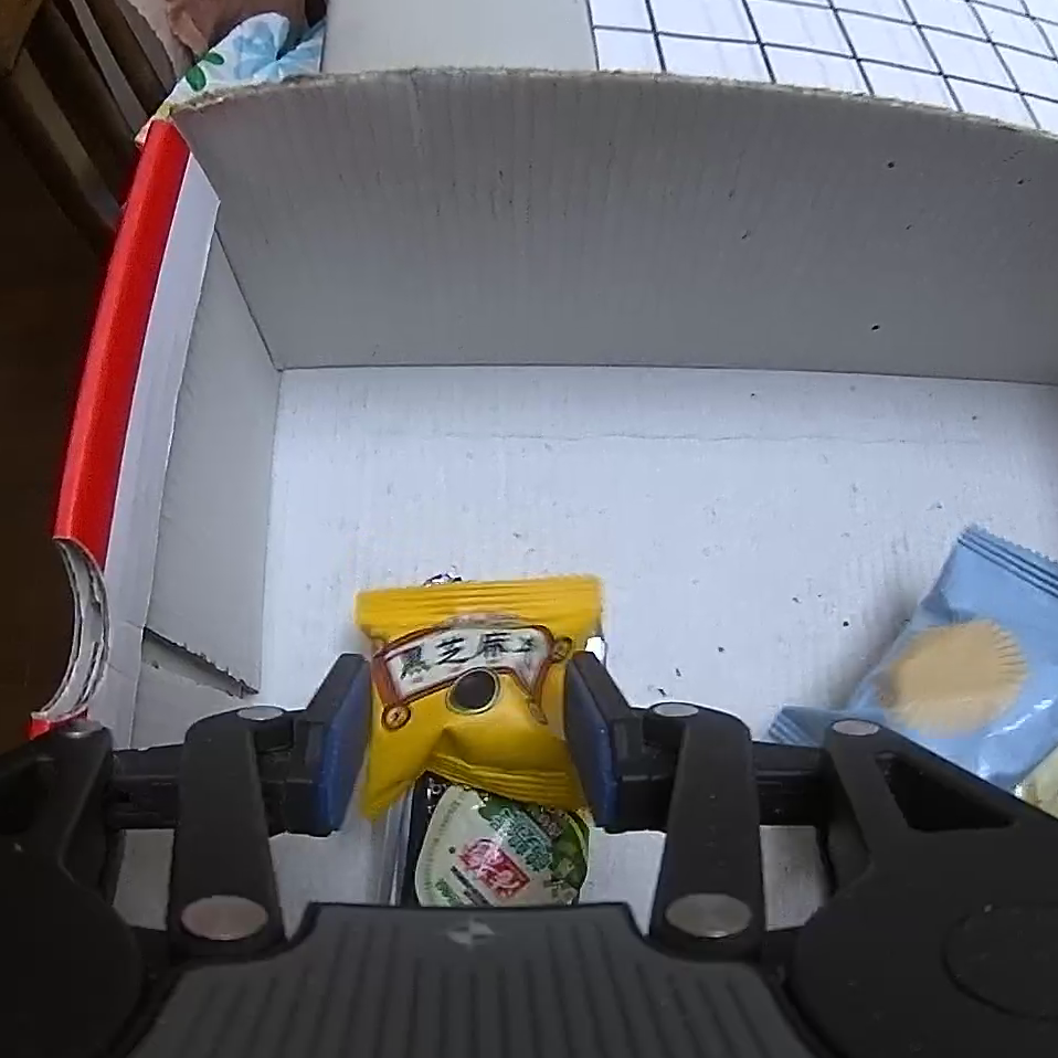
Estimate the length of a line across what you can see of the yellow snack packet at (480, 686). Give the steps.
Real size ≈ 4.6 cm
Edge pixels: (477, 582), (483, 789)
Size in pixels = sqrt((483 - 477)^2 + (789 - 582)^2) = 207 px
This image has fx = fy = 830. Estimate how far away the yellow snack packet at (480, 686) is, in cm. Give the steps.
Depth = focal length * real size / size in pixels = 830 * 4.6 / 207 = 18.4 cm
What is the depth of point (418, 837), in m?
0.174
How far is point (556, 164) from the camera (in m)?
0.170
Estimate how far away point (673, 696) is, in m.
0.209
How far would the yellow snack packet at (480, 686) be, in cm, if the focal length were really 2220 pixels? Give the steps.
Depth = focal length * real size / size in pixels = 2220 * 4.6 / 207 = 49.3 cm
